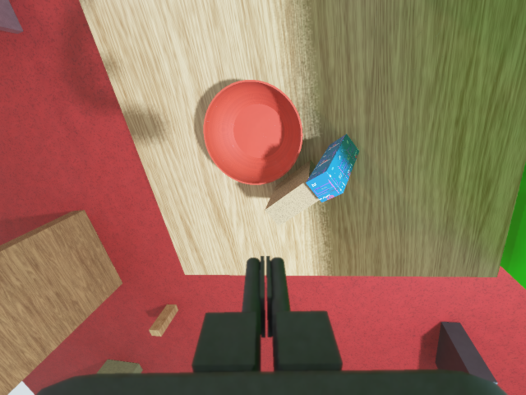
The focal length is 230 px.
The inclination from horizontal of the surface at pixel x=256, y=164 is 43 degrees.
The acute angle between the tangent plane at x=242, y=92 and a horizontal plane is 55 degrees.
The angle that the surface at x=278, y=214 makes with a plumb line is 90 degrees.
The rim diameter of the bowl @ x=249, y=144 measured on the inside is 18.5 centimeters.
